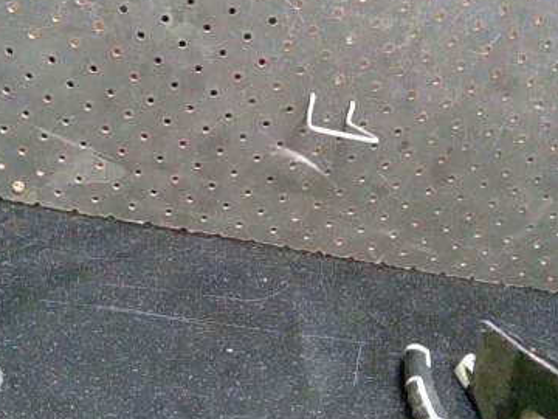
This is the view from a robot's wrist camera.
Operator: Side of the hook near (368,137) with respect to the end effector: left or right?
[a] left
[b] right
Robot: b
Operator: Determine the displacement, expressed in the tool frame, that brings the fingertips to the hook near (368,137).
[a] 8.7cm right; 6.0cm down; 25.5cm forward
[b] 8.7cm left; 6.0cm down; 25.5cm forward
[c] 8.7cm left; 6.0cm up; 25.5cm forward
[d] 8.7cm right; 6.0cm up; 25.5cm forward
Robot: a
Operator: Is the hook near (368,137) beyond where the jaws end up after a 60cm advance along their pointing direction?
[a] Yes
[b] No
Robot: b
